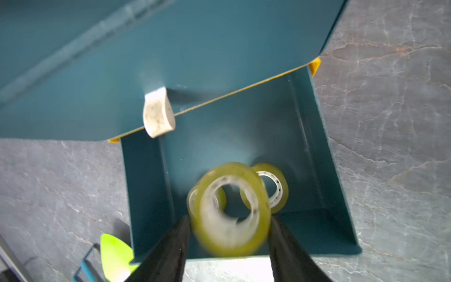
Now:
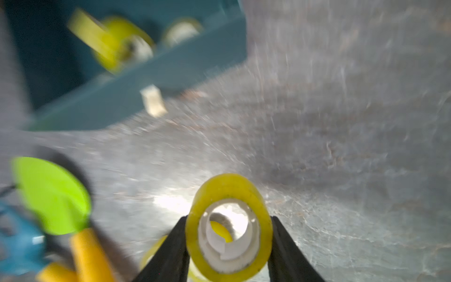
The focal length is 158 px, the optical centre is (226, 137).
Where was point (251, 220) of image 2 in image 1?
moved
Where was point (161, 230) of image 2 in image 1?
out of view
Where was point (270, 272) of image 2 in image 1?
on the gripper
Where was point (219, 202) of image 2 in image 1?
moved
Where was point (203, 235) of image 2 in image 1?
moved
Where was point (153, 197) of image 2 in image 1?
out of view
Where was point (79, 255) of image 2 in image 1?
out of view
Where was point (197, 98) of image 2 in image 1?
hidden
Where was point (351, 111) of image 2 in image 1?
out of view
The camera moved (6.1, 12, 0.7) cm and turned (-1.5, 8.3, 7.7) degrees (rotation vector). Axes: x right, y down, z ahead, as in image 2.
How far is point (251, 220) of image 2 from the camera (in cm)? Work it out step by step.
Match in image 1: it moved, so can't triangulate
Estimated depth ~ 7.8 cm
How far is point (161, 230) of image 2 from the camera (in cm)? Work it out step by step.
Match in image 1: out of view, so can't triangulate
Estimated depth ~ 17.9 cm
